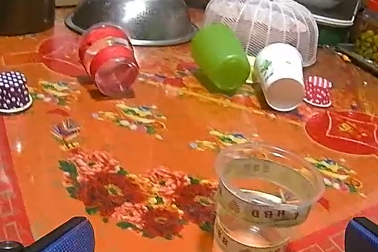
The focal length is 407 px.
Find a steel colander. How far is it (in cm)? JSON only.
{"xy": [132, 13], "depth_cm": 64.2}
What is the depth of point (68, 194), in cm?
31.2
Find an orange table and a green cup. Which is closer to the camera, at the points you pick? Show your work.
Orange table: pixel (355, 91), depth ~ 65.8 cm
Green cup: pixel (220, 57), depth ~ 51.5 cm
Comparison: 51.5 < 65.8
Closer to the camera: green cup
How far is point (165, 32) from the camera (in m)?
0.666
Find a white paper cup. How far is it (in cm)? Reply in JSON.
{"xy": [282, 76], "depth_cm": 49.4}
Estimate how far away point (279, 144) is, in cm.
45.0
